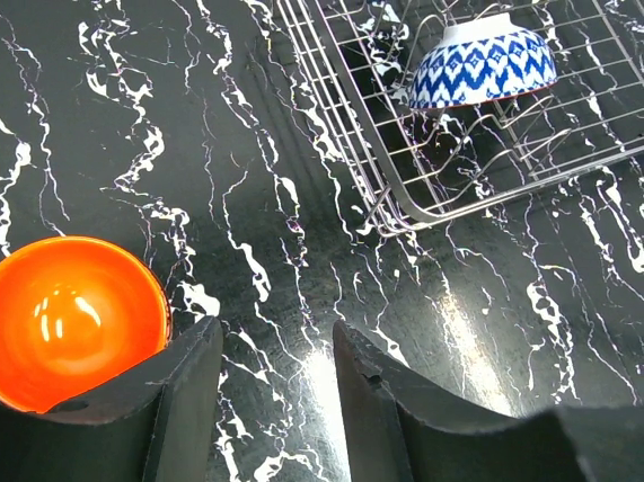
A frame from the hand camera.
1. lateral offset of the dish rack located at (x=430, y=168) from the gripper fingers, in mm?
Right: 142 mm
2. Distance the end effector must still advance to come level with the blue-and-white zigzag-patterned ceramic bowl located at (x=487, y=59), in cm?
24.7 cm
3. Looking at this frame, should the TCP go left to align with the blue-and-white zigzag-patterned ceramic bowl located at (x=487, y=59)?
No
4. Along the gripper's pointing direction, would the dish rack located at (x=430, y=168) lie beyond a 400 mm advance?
No
